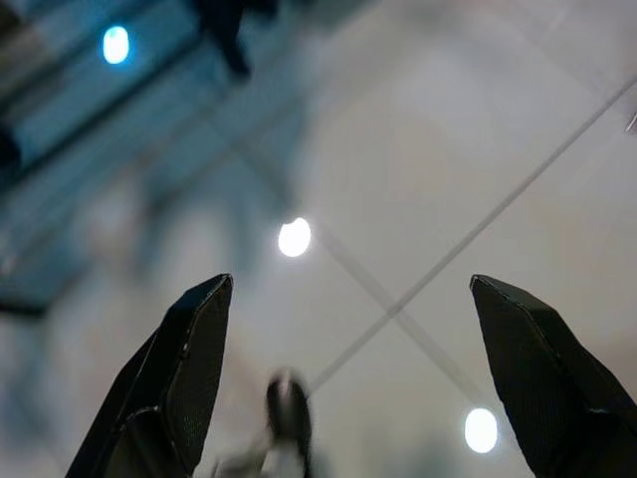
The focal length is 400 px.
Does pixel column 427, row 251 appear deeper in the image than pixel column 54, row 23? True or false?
False
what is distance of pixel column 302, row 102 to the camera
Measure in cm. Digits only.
82.3
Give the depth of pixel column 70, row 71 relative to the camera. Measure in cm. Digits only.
84.6
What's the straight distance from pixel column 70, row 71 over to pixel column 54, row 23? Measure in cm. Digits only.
13.3
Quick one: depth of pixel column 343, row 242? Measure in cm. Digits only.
72.7
